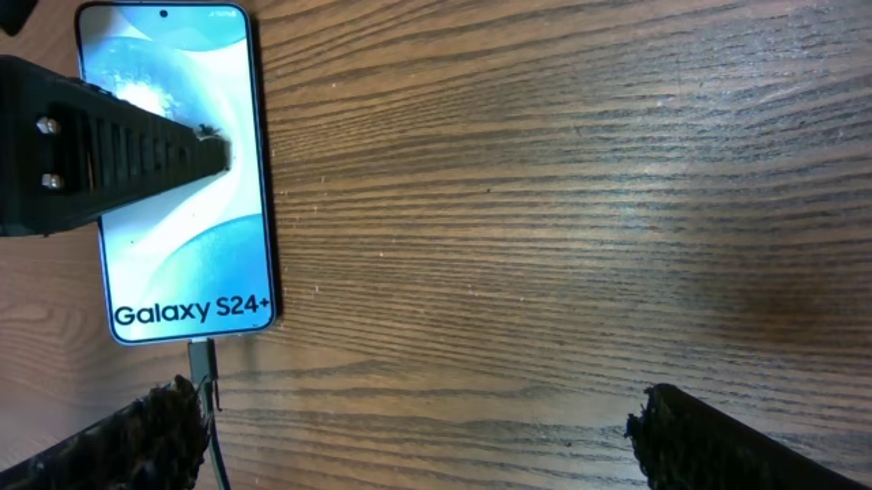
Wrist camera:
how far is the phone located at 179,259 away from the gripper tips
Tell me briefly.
About 173 mm.

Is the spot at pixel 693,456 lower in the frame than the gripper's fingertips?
Yes.

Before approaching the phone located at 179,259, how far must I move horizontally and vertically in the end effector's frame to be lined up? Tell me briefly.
Move the gripper 124 mm left and 25 mm down.

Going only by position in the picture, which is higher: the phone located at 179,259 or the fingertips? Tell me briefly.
The phone located at 179,259 is higher in the picture.

